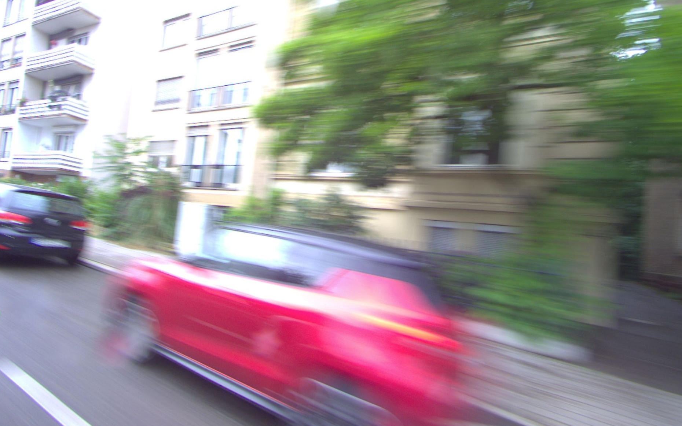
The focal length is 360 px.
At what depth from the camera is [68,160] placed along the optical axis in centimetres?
1893

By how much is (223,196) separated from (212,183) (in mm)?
849

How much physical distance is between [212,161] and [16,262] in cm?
704

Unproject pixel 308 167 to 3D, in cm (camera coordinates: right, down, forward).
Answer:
(-60, -80, 661)

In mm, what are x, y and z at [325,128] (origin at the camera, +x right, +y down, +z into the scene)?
(-217, -1148, 5144)

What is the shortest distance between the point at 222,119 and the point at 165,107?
18.4ft

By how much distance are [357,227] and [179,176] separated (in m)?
5.95

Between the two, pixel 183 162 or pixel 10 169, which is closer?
pixel 183 162

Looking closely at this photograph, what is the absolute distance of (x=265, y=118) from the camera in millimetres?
6376

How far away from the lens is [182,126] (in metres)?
14.2

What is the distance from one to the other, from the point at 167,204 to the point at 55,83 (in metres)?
16.9

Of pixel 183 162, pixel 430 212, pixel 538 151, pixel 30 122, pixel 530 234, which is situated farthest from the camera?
pixel 30 122

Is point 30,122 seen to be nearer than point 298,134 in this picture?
No

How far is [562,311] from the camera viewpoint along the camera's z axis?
5054 mm

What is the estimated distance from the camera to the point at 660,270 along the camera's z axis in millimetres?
16997

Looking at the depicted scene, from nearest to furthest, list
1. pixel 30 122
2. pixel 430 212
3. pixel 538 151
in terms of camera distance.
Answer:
pixel 538 151 → pixel 430 212 → pixel 30 122

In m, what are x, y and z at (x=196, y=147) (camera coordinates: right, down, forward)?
(-5.69, -2.47, 14.27)

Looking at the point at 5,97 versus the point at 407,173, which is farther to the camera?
the point at 5,97

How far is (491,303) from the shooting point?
6.02m

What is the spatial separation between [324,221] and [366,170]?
167 centimetres

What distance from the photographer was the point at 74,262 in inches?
298

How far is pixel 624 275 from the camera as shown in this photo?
21.8 meters

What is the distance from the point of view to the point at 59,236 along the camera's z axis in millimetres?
6945
